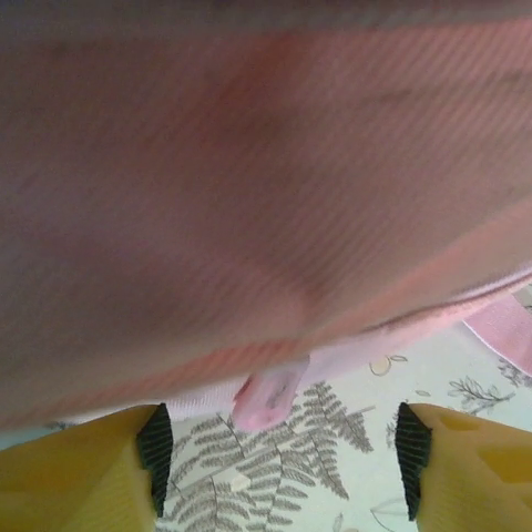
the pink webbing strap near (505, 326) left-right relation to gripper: right
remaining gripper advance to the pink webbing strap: 0.083 meters
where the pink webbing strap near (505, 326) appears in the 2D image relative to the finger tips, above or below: above
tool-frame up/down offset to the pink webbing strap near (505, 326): down by 0.030 meters
